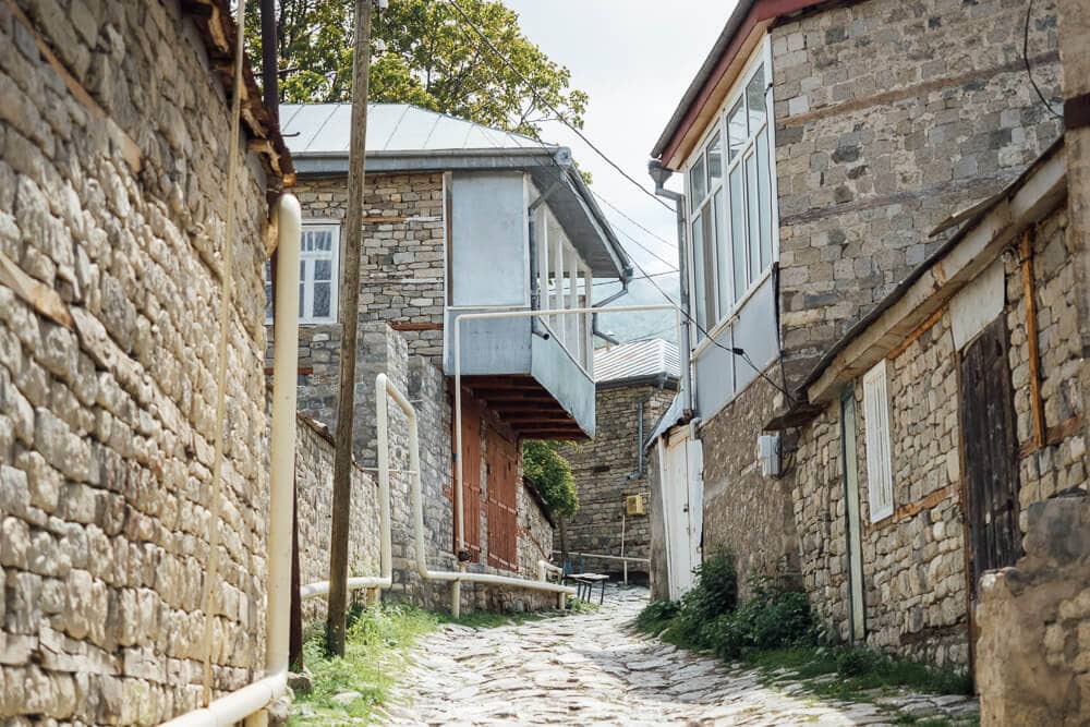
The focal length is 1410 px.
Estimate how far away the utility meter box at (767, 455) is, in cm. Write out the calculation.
Edges: (768, 433), (769, 478)
Real size ≈ 39.4 cm
Size in the image = √((769 - 768)² + (478 - 433)²) = 45 px
Distance = focal length × real size / size in the image = 1410 × 39.4 / 45 = 1234.5 cm
